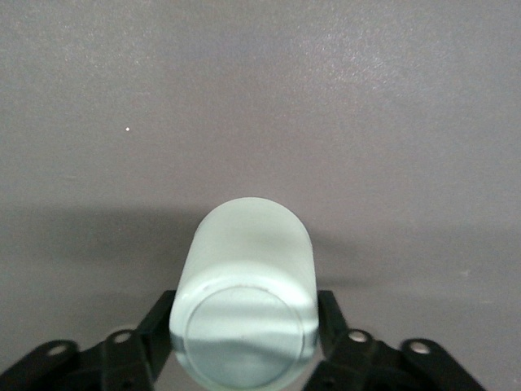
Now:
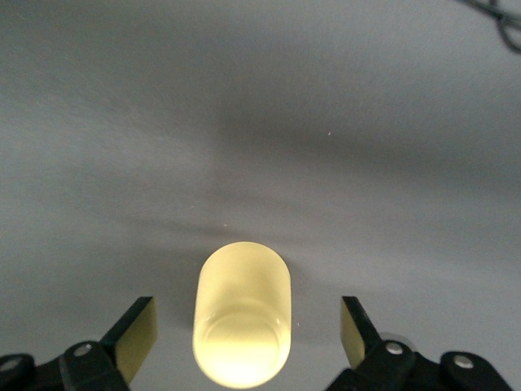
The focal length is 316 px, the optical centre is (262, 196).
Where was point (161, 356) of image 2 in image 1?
[128, 33]
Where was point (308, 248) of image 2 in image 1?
out of view
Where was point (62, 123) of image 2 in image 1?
out of view
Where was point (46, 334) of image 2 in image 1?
out of view
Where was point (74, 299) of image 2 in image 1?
out of view
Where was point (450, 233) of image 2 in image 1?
out of view
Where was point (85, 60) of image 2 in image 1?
out of view
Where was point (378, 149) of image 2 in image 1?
out of view
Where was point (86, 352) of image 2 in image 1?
on the gripper
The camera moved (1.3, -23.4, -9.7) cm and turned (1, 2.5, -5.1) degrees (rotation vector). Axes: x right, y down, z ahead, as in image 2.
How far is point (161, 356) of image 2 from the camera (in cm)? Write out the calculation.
Match in image 1: (128, 33)
Lens distortion: small
With the camera's turn undone = (128, 33) rotated by (-1, -2.5, 5.1) degrees = (128, 25)
Disparity in y = 25 − 356 = -331 px
Pixels from centre = 25 − 196 = -171 px
Depth = (focal length × move down − pixels from centre × move ahead) ÷ disparity = (316 × (-23.4) − (-171) × (-9.7)) ÷ (-331) = (-7394.4 − 1658.7) ÷ (-331) = -9053.1 ÷ (-331) = 27.4 cm
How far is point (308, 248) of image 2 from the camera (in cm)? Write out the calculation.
Match in image 1: out of view, so can't triangulate
Depth by eye ≈ 26.3 cm
